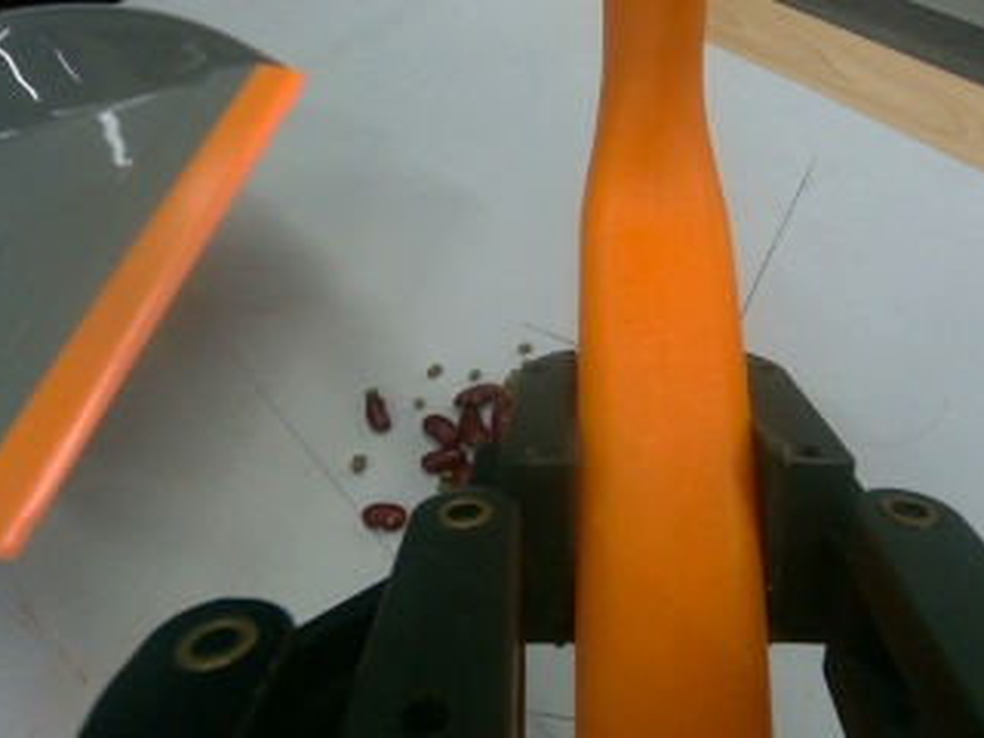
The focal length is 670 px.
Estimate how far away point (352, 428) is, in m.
0.238
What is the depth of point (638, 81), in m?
0.112
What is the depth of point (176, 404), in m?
0.246
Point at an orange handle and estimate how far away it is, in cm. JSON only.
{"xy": [671, 638], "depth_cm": 7.3}
